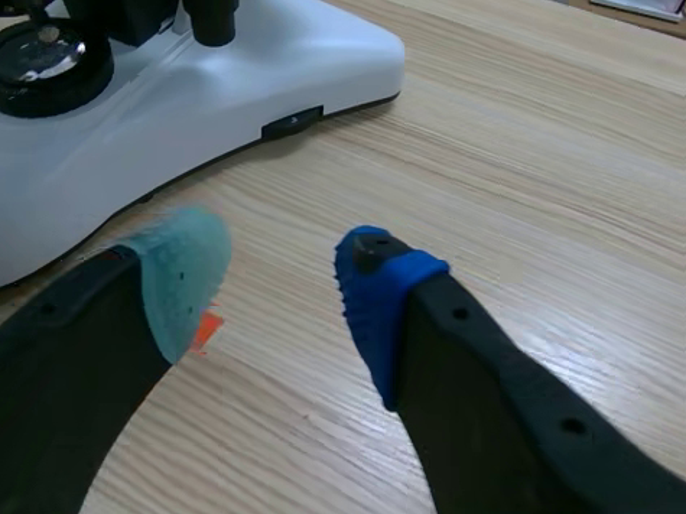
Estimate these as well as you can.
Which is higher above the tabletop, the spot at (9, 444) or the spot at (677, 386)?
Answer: The spot at (9, 444).
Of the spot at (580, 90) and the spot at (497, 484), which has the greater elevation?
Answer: The spot at (497, 484).
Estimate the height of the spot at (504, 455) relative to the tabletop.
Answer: 19.5 centimeters.
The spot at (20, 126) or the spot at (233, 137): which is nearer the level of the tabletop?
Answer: The spot at (233, 137).
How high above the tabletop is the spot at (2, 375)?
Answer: 19.5 centimeters.
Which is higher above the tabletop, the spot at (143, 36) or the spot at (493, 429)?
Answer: The spot at (493, 429).
